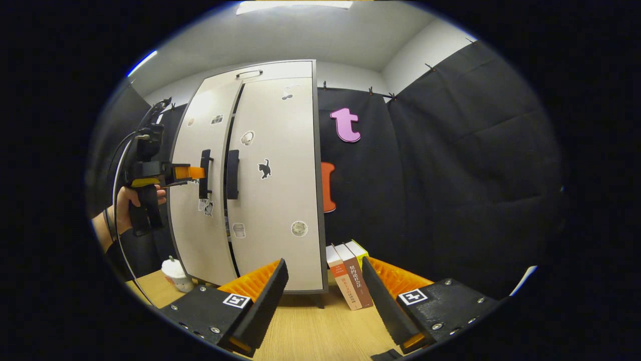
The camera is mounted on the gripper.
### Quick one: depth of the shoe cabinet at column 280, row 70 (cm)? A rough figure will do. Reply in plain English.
It's about 46 cm away.

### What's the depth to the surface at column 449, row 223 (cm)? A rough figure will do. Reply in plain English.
The depth is 59 cm.

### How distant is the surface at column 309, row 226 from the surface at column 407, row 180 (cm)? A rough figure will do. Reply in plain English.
76 cm

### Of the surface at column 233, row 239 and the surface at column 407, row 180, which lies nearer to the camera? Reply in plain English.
Should be the surface at column 233, row 239.

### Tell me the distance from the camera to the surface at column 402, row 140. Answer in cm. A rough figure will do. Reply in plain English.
Estimated at 92 cm.

